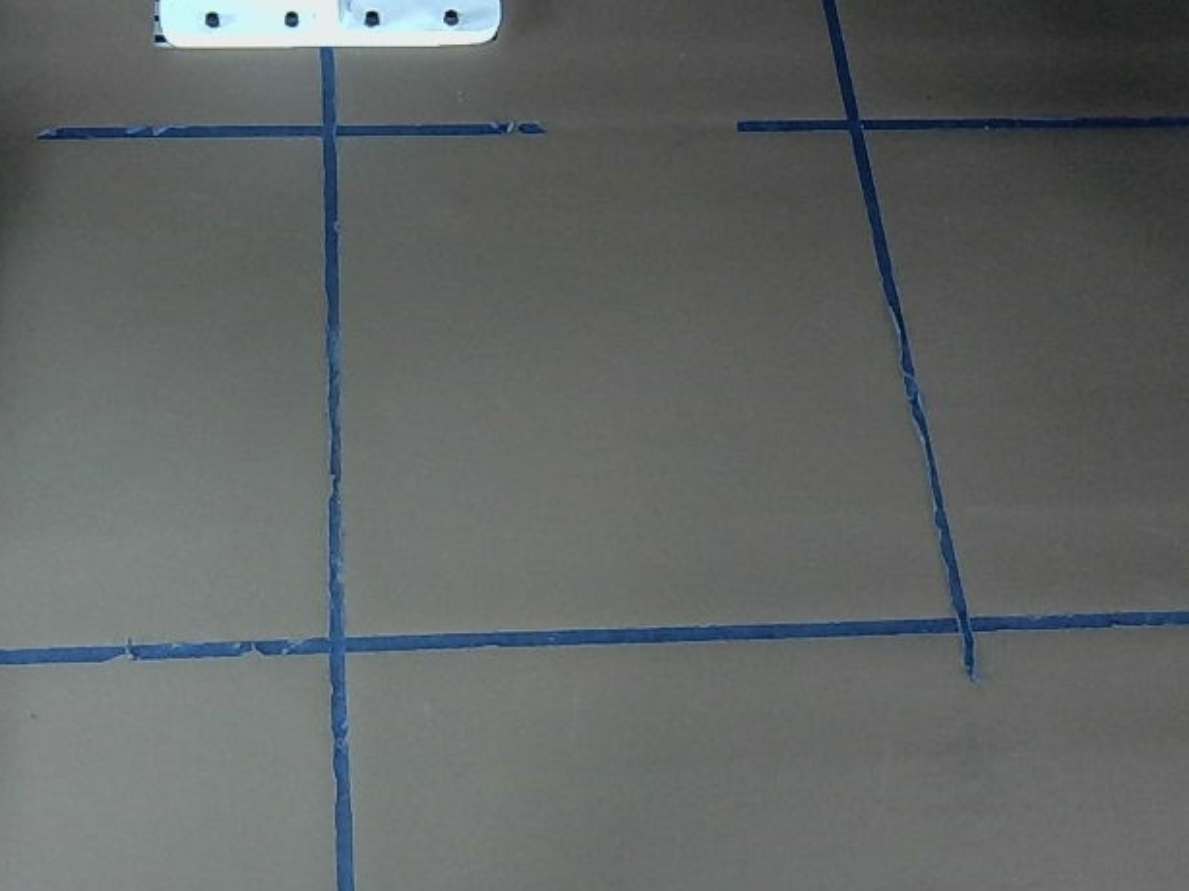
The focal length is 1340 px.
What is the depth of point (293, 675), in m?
0.820
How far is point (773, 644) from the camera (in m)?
0.847
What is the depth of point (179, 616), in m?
0.838
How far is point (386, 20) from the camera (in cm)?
102.7
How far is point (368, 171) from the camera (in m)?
0.974
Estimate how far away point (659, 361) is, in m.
0.926
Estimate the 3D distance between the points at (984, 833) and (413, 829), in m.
0.344
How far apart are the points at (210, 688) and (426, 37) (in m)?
0.531
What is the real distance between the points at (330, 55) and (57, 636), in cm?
48.9
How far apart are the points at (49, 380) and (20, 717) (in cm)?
23.1
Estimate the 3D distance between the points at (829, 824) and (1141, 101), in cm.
63.5
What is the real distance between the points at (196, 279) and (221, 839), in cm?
38.6
